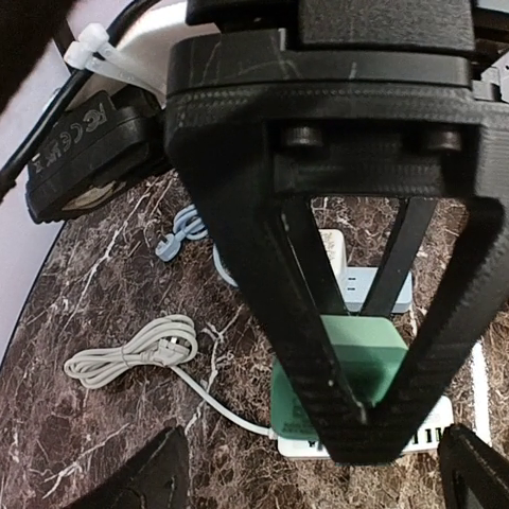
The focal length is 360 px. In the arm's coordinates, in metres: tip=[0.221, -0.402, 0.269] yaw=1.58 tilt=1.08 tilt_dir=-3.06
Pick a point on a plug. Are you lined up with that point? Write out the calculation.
Plug: at (378, 361)
Where the gripper would land if it went straight down: (318, 448)
Offset right in the image ≈ 0.018 m
Offset up in the image ≈ 0.021 m
Image right, in the arm's axes = (cos(yaw), sin(yaw)) = (cos(1.58), sin(1.58)) = (-0.009, 1.000)
Image up, in the arm's axes = (-sin(yaw), cos(yaw)) = (-1.000, -0.009)
Move = offset right × image right + offset up × image up = 0.018 × (-0.009, 1.000) + 0.021 × (-1.000, -0.009) = (-0.021, 0.018) m
Target = tip + move = (0.221, -0.402) + (-0.021, 0.018) = (0.200, -0.384) m
Distance to move = √((-0.021)² + 0.018²) = 0.028 m
Lined up (within 0.02 m)? 0.028 ≥ 0.02, so no
